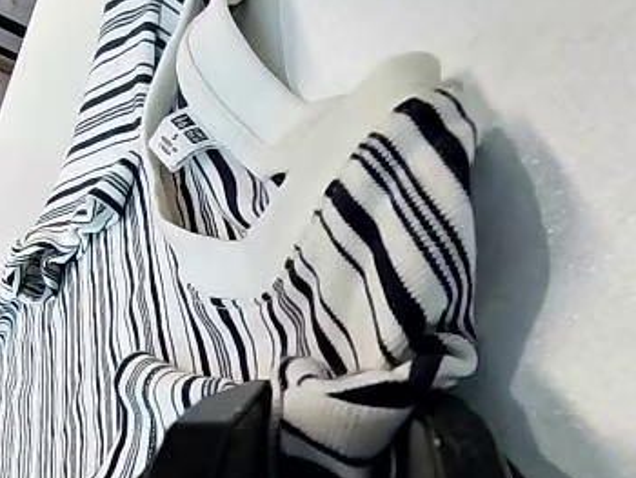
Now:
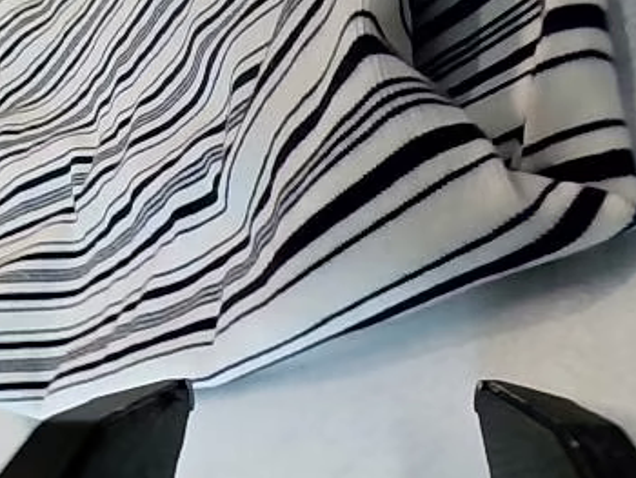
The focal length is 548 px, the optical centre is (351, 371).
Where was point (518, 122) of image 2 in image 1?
moved
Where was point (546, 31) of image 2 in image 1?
moved
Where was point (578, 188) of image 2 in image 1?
moved
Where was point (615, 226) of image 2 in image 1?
moved
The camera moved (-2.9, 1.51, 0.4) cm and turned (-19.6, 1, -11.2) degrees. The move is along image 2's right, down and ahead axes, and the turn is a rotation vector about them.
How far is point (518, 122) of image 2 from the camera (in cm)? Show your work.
Same point in image 1: it moved, so can't triangulate
Estimated depth ~ 10.6 cm
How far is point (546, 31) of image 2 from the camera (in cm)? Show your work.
Same point in image 1: it moved, so can't triangulate
Estimated depth ~ 10.0 cm
